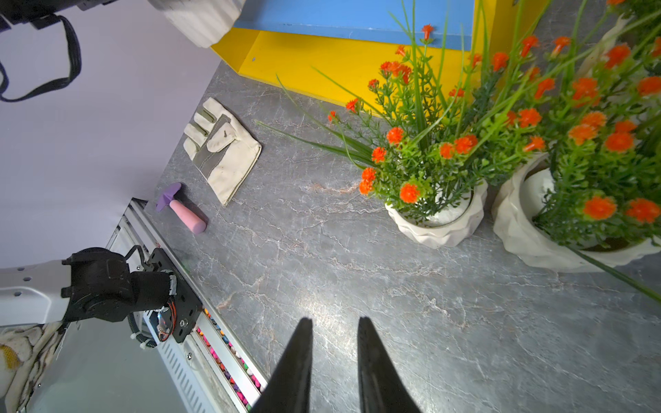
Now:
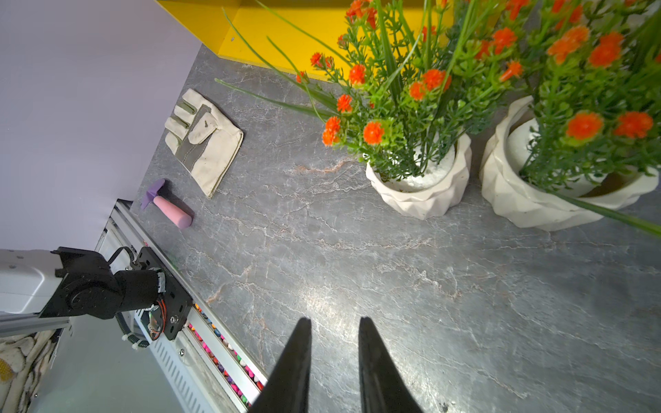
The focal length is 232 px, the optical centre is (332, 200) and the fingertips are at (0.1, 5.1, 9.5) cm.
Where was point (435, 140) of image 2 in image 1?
[456, 187]
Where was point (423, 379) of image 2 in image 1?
[428, 405]
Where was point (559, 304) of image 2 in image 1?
[564, 343]
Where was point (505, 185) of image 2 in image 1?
[519, 230]
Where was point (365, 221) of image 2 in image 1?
[378, 244]
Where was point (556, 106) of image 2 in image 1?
[573, 176]
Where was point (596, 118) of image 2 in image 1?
[610, 203]
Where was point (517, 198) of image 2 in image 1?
[529, 243]
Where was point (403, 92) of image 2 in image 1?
[431, 146]
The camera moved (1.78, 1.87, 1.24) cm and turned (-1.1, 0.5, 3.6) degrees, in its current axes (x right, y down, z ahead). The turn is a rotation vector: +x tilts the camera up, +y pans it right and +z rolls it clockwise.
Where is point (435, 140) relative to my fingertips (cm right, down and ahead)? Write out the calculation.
In image 1: (456, 187)
Lens distortion: small, but non-square pixels can throw off triangulation
Depth by eye ≈ 14.8 cm
Right of the camera ≈ 6.6 cm
Down from the camera ≈ -3.6 cm
Offset = (right, down, depth) - fingertips = (6.6, -3.6, 14.8) - (0.1, 5.1, 9.5) = (6.5, -8.7, 5.3) cm
Between the fingers? no
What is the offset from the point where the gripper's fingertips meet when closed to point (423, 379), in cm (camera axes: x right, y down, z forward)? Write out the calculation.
In image 1: (428, 405)
Lens distortion: small
With the camera's turn undone = (428, 405) rotated by (1.1, -0.5, -3.6) degrees = (436, 390)
Disparity in x = 436 - 423 = 13 px
Pixels from centre = 436 - 332 = 104 px
Depth = (focal length × move right - pixels from centre × move ahead) / disparity = (232 × 1.78 - 104 × 1.24) / 13 = (412.96 - 128.96) / 13 = 284 / 13 = 21.8 cm
Right of the camera ≈ 8.6 cm
Down from the camera ≈ 15.7 cm
Offset = (right, down, depth) - fingertips = (8.6, 15.7, 21.8) - (0.1, 5.1, 9.5) = (8.5, 10.6, 12.3) cm
Between the fingers? no
